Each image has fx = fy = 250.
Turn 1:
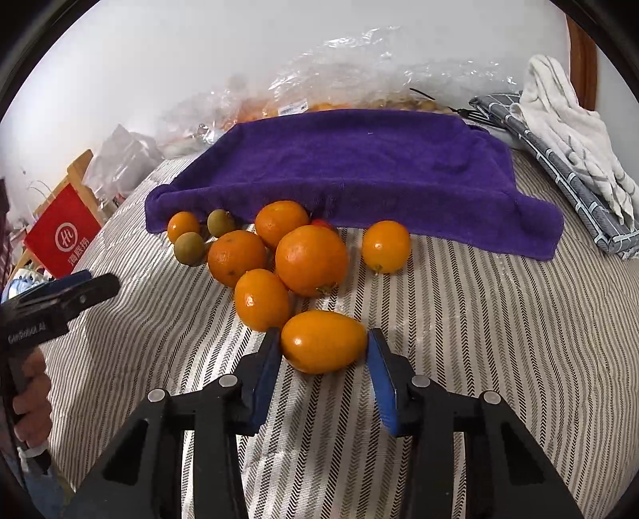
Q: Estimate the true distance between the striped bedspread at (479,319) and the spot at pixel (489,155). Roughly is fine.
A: approximately 16 cm
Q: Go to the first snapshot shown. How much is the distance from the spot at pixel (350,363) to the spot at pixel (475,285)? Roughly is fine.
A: approximately 9 cm
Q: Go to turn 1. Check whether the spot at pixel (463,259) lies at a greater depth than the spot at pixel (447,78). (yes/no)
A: no
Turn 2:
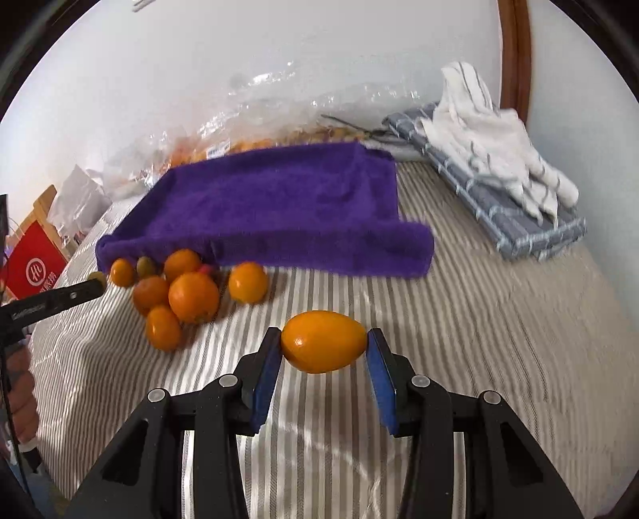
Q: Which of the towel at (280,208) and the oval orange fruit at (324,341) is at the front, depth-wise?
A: the oval orange fruit
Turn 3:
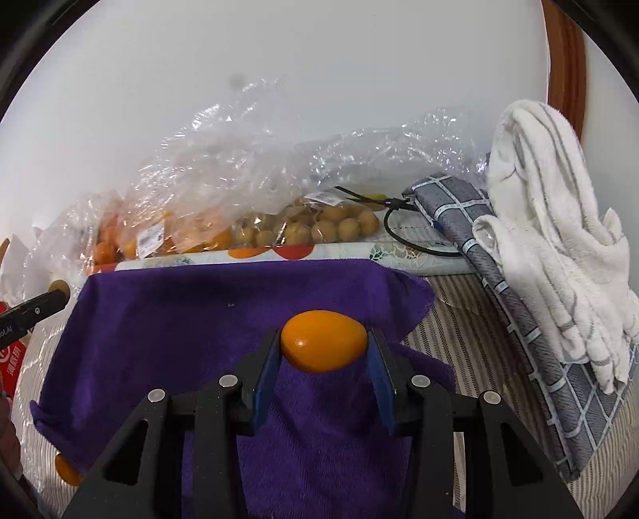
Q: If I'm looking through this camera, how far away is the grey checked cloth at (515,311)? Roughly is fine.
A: approximately 13 cm
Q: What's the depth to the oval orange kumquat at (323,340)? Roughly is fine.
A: approximately 11 cm
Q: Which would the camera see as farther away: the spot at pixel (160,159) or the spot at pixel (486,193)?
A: the spot at pixel (160,159)
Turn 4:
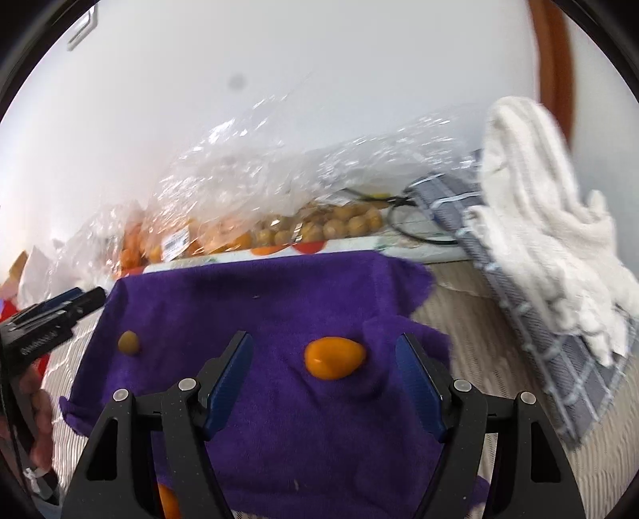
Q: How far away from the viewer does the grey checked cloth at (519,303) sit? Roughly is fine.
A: approximately 14 cm
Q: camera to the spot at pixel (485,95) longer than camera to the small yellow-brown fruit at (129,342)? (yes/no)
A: yes
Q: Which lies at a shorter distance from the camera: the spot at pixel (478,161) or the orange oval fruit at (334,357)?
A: the orange oval fruit at (334,357)
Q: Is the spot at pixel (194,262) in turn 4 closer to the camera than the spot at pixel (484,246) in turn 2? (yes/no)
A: no
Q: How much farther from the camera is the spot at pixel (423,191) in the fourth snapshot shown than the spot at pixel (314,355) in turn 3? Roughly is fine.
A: 13 cm
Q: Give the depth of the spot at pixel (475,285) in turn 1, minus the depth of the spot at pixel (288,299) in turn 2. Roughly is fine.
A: -6 cm
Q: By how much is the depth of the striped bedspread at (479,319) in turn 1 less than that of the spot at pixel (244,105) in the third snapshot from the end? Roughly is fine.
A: 26 cm
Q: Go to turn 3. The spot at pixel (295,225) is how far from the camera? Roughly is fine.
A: approximately 25 cm
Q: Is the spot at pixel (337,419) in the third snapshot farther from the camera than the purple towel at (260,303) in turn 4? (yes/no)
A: no
